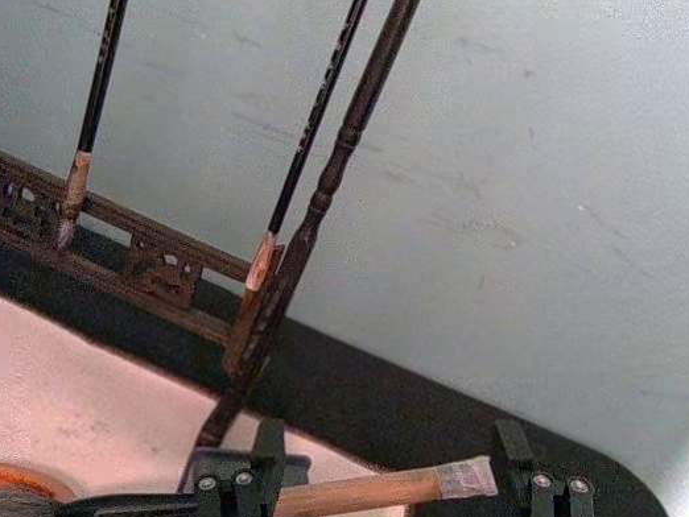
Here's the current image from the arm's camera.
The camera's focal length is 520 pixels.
Measure point (324, 392) to point (457, 516), straight line. [m] Reply in plain English.
Answer: Around 0.137 m.
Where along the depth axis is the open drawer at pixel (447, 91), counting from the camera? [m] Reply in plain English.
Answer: I can't find the open drawer in this picture.
Could you figure out which of point (69, 515) and point (268, 143) is farther away? Reply in plain English.
Answer: Farther: point (268, 143)
Would you say point (610, 11) or the handle at pixel (370, 493) is farther from the camera? Reply in plain English.
Answer: I think point (610, 11).
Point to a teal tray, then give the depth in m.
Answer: I can't spot any teal tray.
